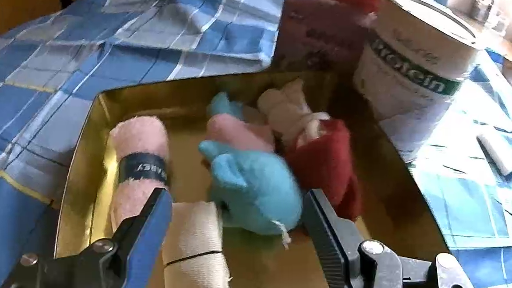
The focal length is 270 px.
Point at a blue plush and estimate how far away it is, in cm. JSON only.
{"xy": [257, 188], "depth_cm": 16.8}
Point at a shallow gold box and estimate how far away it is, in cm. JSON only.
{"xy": [86, 149], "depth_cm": 22.1}
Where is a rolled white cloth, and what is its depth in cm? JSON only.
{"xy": [198, 272], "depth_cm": 14.7}
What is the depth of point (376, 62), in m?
0.238
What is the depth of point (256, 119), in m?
0.271
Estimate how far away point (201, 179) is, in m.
0.245
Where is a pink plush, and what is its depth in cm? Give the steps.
Position in the image: (235, 135)
Edge pixels: (207, 123), (274, 143)
Size in the image = sqrt((274 - 207)^2 + (143 - 123)^2) = 70 px
True size: about 6.3 cm
Distance = focal length * true size / size in the image = 270 * 6.3 / 70 = 24.3 cm
